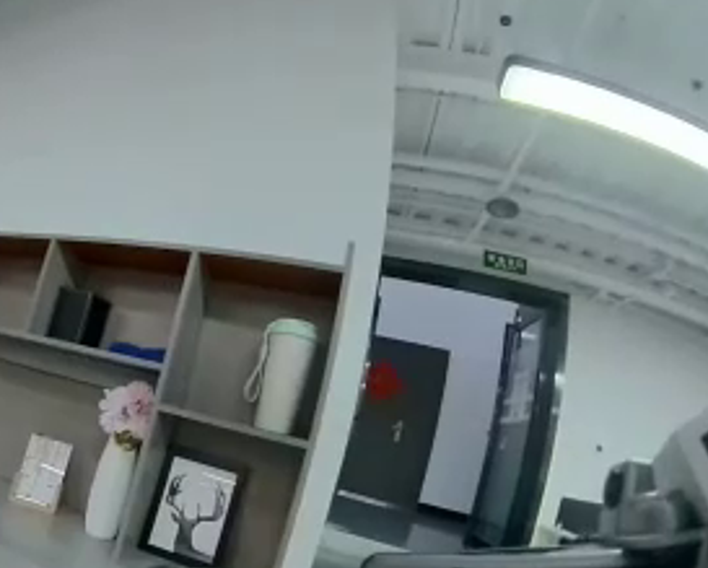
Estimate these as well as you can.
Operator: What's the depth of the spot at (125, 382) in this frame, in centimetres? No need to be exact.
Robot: 65cm
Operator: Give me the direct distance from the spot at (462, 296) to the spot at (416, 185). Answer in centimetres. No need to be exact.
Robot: 191cm
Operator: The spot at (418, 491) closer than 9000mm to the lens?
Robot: yes
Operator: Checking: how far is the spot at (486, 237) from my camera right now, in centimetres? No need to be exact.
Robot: 349cm
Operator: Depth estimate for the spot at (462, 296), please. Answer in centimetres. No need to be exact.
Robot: 446cm
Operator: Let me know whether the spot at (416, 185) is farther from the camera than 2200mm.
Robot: yes
